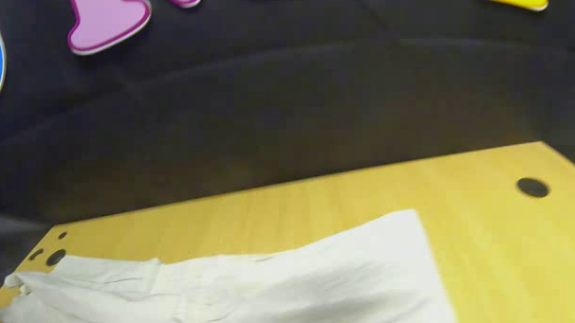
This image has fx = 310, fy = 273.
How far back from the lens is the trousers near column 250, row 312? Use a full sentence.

Relative to the camera, the trousers near column 250, row 312 sits at a depth of 24.4 centimeters.

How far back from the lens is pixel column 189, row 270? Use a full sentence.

Relative to the camera, pixel column 189, row 270 sits at a depth of 33.8 centimeters.

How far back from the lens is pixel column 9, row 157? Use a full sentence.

Relative to the camera, pixel column 9, row 157 sits at a depth of 39.9 centimeters.

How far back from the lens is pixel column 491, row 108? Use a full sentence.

Relative to the camera, pixel column 491, row 108 sits at a depth of 39.9 centimeters.

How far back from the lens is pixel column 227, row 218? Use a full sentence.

Relative to the camera, pixel column 227, row 218 sits at a depth of 44.7 centimeters.

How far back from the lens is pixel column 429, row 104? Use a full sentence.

Relative to the camera, pixel column 429, row 104 sits at a depth of 39.9 centimeters.

